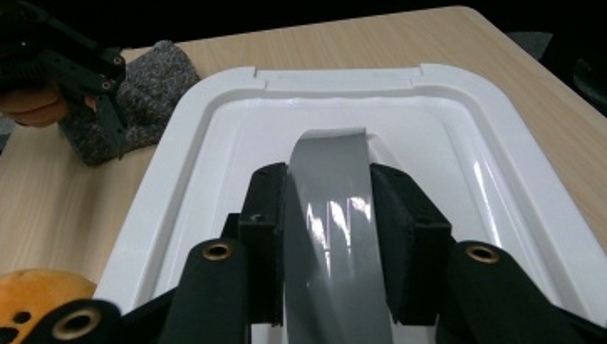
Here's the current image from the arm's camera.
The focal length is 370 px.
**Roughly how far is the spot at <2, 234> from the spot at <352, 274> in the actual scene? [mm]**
338 mm

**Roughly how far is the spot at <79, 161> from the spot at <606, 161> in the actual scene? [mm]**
489 mm

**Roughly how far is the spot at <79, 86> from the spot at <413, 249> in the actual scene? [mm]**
256 mm

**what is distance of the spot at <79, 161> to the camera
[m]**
0.346 m

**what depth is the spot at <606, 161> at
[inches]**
13.1 in

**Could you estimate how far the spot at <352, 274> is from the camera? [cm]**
7.8 cm

